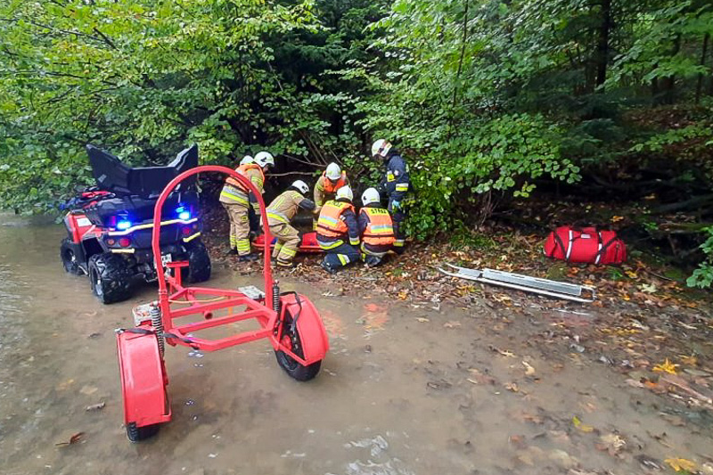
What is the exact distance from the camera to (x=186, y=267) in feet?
19.8

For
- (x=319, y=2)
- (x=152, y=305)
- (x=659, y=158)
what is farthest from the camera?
(x=319, y=2)

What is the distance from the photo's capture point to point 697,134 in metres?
5.08

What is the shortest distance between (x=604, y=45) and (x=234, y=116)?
20.4ft

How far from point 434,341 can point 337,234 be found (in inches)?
109

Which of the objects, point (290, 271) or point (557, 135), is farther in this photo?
point (290, 271)

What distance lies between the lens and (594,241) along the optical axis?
5.50m

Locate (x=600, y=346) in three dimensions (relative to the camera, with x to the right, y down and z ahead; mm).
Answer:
(2285, 1020, 3844)

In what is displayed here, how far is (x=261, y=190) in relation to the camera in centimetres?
758

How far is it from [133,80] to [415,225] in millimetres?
5404

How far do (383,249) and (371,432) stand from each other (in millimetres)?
3660

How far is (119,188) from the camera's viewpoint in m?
4.84

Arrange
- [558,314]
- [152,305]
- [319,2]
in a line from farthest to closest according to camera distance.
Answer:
[319,2] > [558,314] > [152,305]

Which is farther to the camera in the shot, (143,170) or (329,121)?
(329,121)

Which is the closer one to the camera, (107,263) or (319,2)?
(107,263)

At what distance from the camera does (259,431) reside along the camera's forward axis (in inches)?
113

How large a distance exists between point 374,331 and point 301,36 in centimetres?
650

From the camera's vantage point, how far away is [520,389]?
3274 millimetres

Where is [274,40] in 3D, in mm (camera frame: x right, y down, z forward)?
(-1587, -3791, 8027)

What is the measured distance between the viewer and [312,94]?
8.27 metres

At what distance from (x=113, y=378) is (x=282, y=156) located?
23.7 ft

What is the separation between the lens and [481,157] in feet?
17.4

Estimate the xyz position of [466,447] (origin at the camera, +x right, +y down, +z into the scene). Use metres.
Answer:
(0.72, 1.37, 2.67)
